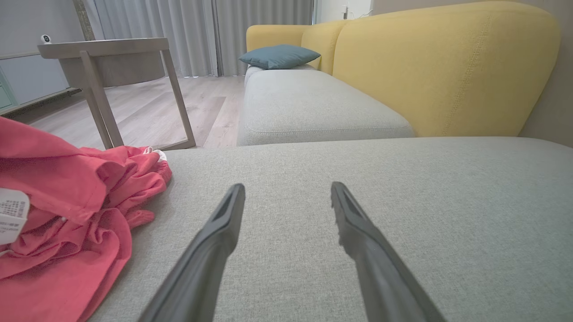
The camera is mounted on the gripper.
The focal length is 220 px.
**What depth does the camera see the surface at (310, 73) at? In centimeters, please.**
138.1

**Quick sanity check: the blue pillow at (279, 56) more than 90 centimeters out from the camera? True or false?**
True

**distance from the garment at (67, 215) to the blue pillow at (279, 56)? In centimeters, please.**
167.4

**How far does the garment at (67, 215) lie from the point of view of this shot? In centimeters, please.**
18.6

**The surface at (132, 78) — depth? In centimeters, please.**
82.8

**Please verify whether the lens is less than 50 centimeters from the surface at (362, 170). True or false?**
True

